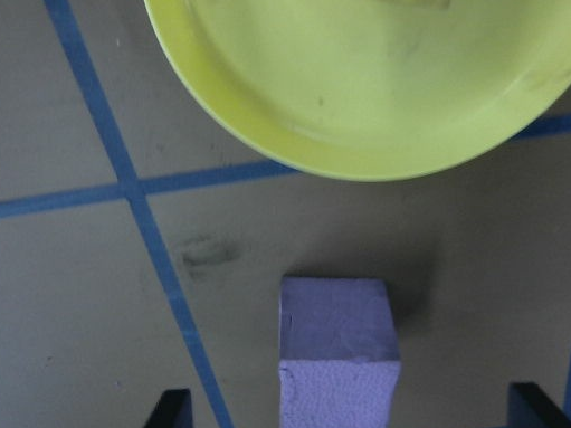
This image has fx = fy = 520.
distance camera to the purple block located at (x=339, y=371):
24.2 cm
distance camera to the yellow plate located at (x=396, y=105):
23.3 cm
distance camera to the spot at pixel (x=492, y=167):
25.3 cm
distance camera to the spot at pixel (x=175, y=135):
24.8 cm
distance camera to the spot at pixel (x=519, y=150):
24.8 cm
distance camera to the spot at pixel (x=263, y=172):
25.8 cm
